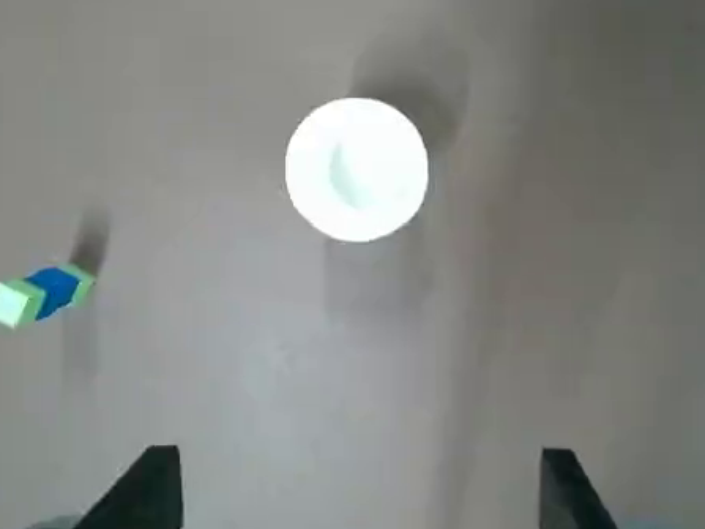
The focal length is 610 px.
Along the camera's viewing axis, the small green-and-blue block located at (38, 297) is 38.1 centimeters out.
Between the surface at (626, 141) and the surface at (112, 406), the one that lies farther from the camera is the surface at (112, 406).
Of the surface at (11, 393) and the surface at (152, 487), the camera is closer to the surface at (152, 487).
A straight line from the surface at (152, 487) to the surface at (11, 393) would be 39.9 centimeters long.
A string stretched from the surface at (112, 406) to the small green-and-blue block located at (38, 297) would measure 11.4 centimeters.
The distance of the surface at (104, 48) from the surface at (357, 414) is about 30.2 centimeters.
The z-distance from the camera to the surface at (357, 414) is 43.5 centimeters.
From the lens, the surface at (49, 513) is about 47.8 centimeters away.
